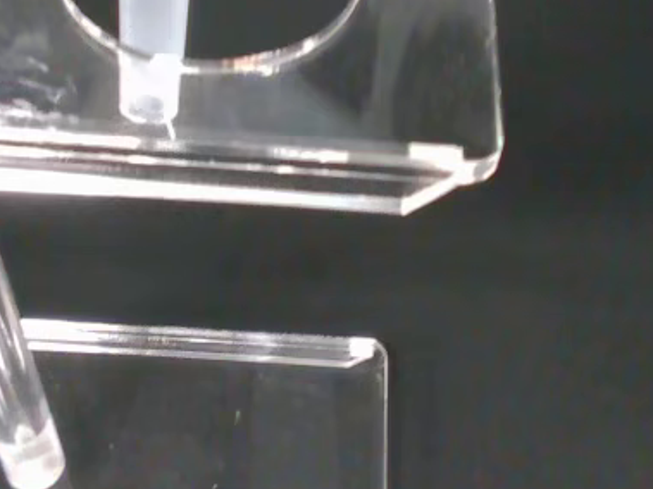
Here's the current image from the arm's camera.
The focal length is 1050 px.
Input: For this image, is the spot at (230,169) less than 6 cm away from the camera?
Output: no
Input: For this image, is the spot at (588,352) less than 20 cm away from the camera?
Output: no
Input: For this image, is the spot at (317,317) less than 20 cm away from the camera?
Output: no
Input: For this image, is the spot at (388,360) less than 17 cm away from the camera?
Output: no
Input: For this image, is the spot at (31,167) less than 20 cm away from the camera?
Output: yes
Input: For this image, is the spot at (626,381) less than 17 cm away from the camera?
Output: no
